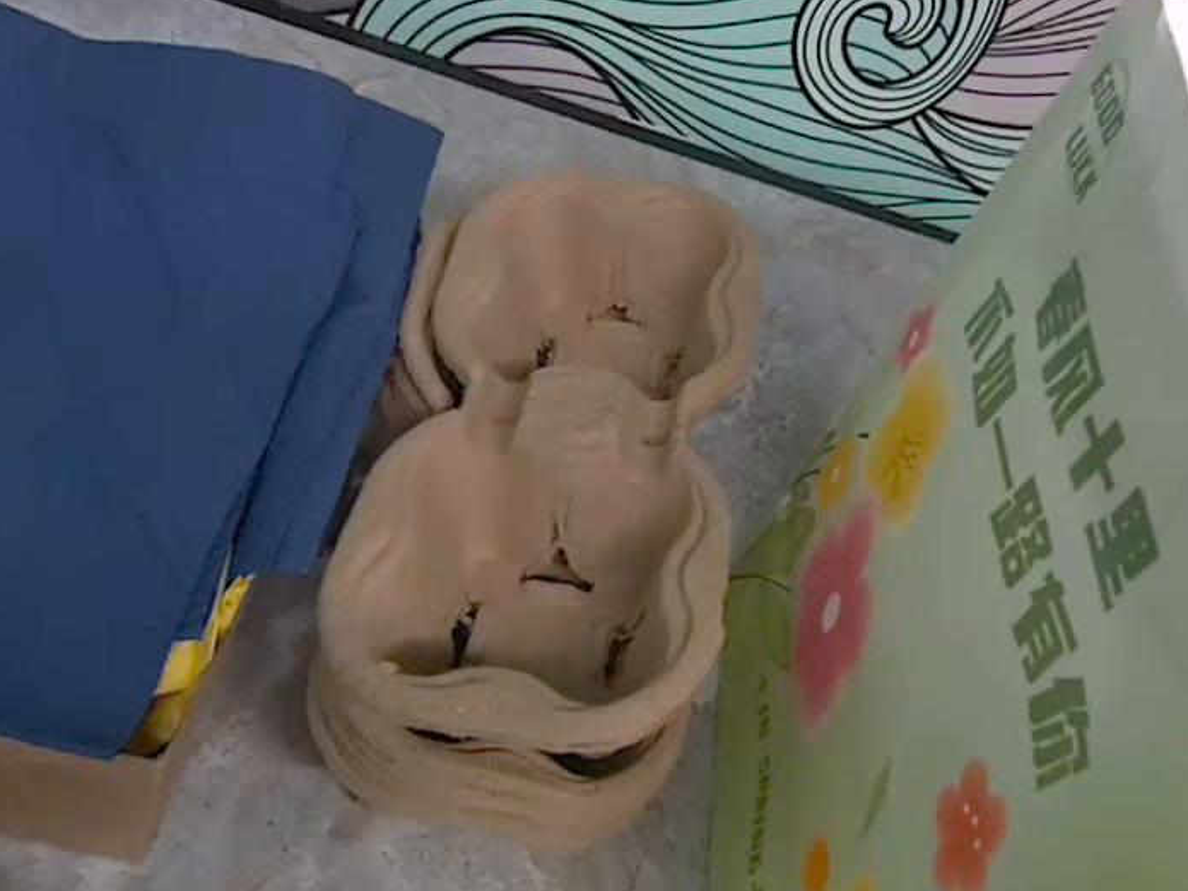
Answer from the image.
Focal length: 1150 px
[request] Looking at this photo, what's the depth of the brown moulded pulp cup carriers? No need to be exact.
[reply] 14 in
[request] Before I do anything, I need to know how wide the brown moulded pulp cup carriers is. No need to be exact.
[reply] 4 in
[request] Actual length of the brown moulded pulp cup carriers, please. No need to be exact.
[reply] 9 in
